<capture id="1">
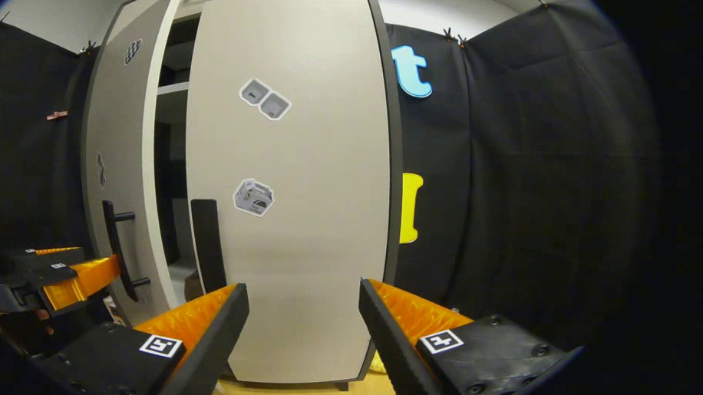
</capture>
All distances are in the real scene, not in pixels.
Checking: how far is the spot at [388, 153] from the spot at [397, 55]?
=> 908 mm.
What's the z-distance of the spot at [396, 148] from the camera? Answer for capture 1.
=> 307 mm.
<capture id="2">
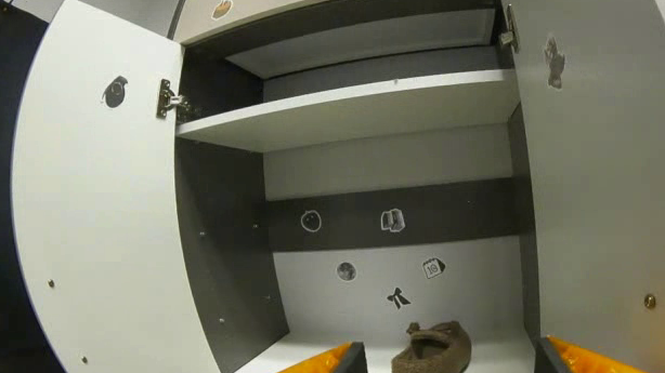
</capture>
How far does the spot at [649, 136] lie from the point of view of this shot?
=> 93 mm.
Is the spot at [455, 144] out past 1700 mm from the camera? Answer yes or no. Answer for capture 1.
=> No.
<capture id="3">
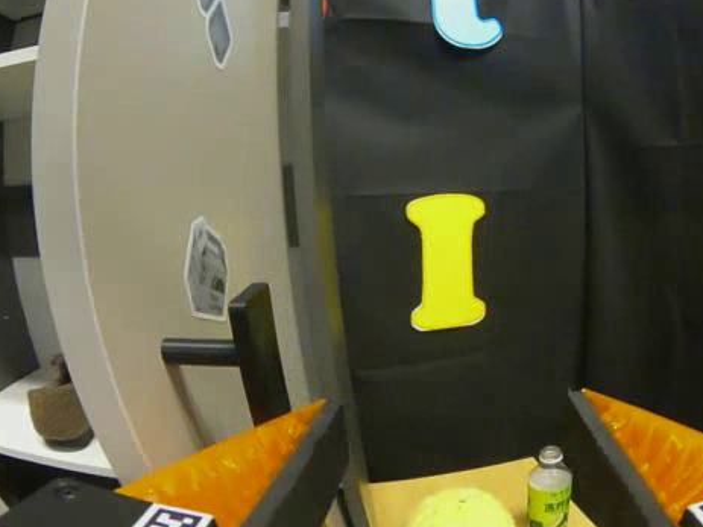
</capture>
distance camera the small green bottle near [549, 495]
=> 581 mm.
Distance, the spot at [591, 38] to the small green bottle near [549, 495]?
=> 1103 mm.
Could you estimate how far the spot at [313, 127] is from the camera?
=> 344 mm.
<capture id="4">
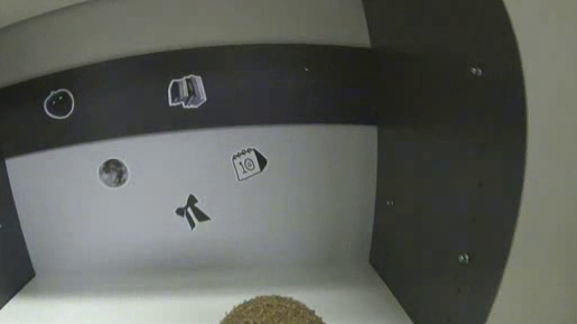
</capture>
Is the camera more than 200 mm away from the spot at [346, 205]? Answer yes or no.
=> Yes.
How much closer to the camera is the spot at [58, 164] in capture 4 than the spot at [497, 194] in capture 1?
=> 528 mm.
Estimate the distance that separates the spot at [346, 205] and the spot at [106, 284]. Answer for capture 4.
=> 339 mm.
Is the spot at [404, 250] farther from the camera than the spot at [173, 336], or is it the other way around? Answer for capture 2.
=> The spot at [404, 250].
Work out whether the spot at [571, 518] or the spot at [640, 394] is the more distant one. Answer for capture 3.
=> The spot at [640, 394].
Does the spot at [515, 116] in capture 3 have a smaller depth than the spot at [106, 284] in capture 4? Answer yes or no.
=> No.
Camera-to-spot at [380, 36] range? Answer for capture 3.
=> 929 mm.
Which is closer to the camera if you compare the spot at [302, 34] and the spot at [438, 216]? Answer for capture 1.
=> The spot at [302, 34].
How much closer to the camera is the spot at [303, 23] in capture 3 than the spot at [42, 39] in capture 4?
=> 57 mm.
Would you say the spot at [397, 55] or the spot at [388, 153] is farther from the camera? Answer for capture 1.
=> The spot at [397, 55].
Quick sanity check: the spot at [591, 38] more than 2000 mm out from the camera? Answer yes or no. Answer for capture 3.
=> No.
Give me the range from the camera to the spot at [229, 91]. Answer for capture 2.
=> 622 mm.
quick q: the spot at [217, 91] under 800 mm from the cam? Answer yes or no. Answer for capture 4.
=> Yes.
